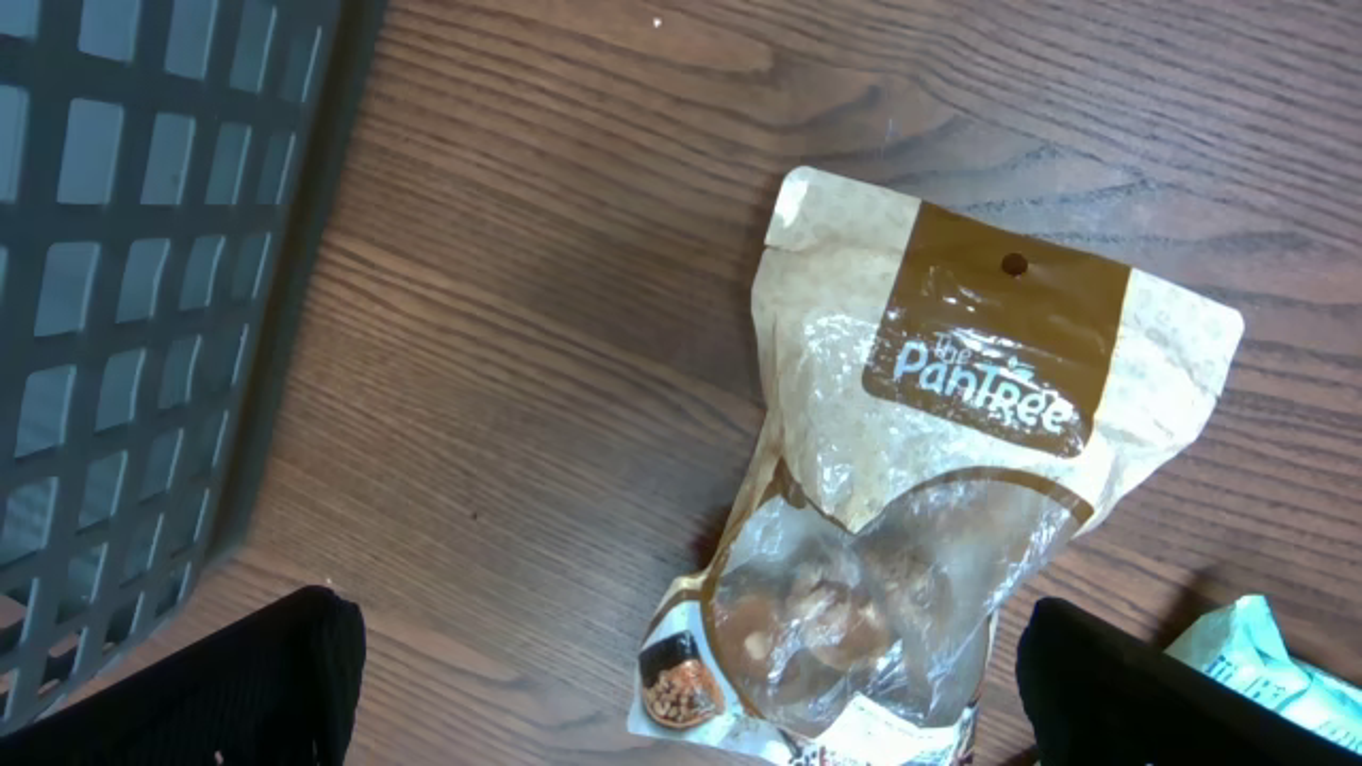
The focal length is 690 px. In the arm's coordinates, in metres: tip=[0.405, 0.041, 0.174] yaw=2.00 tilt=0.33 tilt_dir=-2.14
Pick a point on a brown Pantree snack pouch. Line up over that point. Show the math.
Brown Pantree snack pouch: pixel (994, 371)
Where the gripper would land: (764, 403)
Error right in the image ≈ 0.071 m
Error up in the image ≈ 0.017 m
Image right, in the arm's axes = (cos(yaw), sin(yaw)) = (cos(2.00), sin(2.00)) = (-0.416, 0.909)
Image up, in the arm's axes = (-sin(yaw), cos(yaw)) = (-0.909, -0.416)
Move = error right × image right + error up × image up = 0.071 × (-0.416, 0.909) + 0.017 × (-0.909, -0.416) = (-0.045, 0.057) m
Target = tip + move = (0.405, 0.041) + (-0.045, 0.057) = (0.360, 0.098) m
Distance to move = √((-0.045)² + 0.057²) = 0.073 m
Lined up before the move (within 0.02 m)? 0.073 ≥ 0.02, so no
